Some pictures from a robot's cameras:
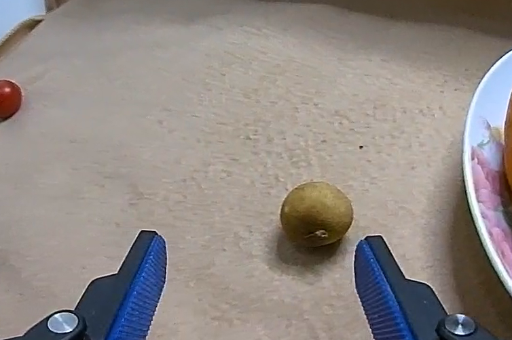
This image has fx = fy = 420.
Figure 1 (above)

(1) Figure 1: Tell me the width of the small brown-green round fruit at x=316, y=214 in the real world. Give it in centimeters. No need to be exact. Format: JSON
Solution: {"estimate_cm": 3}
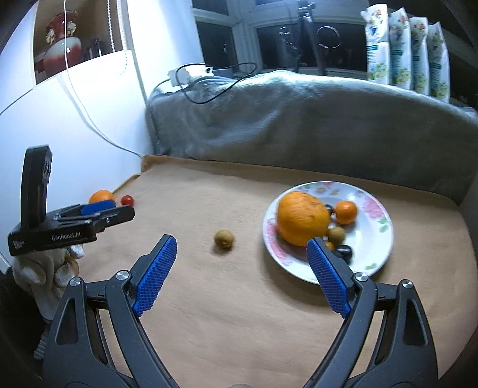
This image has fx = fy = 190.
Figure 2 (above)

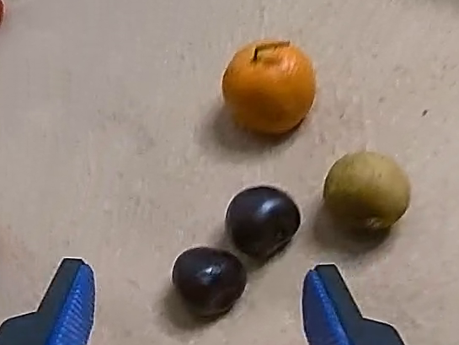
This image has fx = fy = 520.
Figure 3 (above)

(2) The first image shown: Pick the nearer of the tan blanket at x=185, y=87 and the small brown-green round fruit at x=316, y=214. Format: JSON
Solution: {"estimate": "small brown-green round fruit"}
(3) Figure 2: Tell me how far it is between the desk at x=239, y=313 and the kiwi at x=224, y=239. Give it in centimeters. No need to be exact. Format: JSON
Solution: {"estimate_cm": 10}
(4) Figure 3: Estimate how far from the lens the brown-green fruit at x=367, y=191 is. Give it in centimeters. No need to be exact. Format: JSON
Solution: {"estimate_cm": 16}
